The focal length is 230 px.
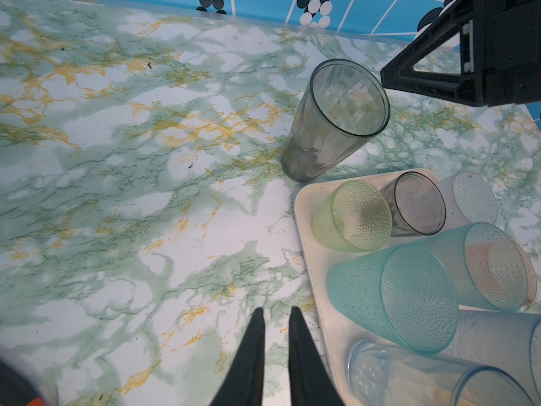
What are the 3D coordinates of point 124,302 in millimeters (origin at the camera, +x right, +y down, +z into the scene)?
(-149, 95, 243)

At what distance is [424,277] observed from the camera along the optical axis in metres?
0.198

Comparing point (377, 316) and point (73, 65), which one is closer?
point (377, 316)

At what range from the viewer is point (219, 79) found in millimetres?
340

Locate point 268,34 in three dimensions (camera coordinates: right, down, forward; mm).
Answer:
(-4, -282, 388)

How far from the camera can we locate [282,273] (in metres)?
0.287

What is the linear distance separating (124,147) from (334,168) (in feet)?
0.945

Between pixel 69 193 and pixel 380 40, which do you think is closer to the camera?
pixel 69 193

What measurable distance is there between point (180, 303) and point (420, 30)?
700 millimetres

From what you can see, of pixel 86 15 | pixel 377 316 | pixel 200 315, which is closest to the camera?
pixel 377 316

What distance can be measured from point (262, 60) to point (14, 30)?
32.7cm

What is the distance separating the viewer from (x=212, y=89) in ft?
1.093

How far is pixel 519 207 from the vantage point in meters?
0.421

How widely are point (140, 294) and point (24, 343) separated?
0.094 m

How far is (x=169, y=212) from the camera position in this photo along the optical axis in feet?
0.904

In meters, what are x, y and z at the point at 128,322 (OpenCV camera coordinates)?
(-0.143, 0.111, 0.240)

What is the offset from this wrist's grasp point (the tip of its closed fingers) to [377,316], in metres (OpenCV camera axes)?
(0.087, 0.042, 0.094)

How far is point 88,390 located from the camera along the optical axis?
221mm

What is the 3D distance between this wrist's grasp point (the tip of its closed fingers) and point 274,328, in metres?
0.194

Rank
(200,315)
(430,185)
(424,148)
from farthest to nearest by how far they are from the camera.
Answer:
(424,148)
(430,185)
(200,315)

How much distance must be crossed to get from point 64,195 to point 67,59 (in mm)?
176

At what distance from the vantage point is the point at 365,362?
0.805 feet

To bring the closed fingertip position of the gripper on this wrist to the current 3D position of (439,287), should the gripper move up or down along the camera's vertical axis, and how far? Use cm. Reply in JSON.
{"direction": "down", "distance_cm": 2.4}

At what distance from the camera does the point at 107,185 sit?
10.52 inches

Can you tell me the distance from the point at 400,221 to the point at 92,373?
13.31 inches

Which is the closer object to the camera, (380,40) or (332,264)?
(332,264)

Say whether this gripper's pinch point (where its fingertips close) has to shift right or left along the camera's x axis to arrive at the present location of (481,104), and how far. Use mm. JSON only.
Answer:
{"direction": "right", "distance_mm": 134}
